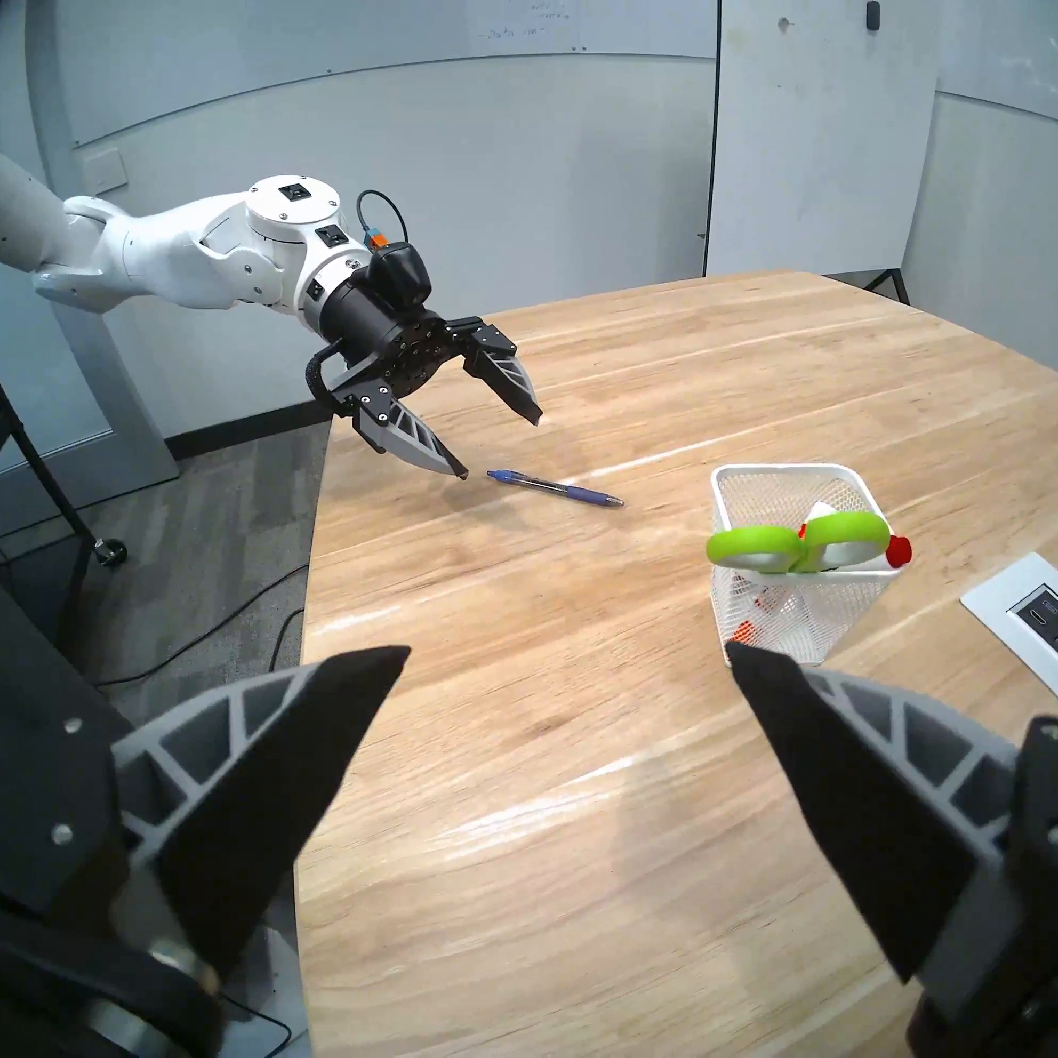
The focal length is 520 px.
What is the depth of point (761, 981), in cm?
20.9
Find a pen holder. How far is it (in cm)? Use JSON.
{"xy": [796, 615], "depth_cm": 29.2}
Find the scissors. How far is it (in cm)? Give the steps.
Pixel: (848, 538)
Opposite edges: (709, 559), (889, 532)
Apparent size = sqrt((889 - 709)**2 + (559 - 532)**2) = 182 px
Real size ~ 7.2 cm
Distance from the camera = focal length * real size / apparent size = 520 * 7.2 / 182 = 20.6 cm
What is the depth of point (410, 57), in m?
1.45
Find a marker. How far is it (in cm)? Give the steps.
Pixel: (502, 475)
Opposite edges: (487, 471), (624, 504)
Apparent size = sqrt((624 - 487)**2 + (504 - 471)**2) = 141 px
Real size ~ 14.0 cm
Distance from the camera = focal length * real size / apparent size = 520 * 14.0 / 141 = 51.6 cm
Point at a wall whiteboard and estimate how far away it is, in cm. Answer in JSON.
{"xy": [232, 56], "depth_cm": 124.5}
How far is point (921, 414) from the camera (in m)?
0.58
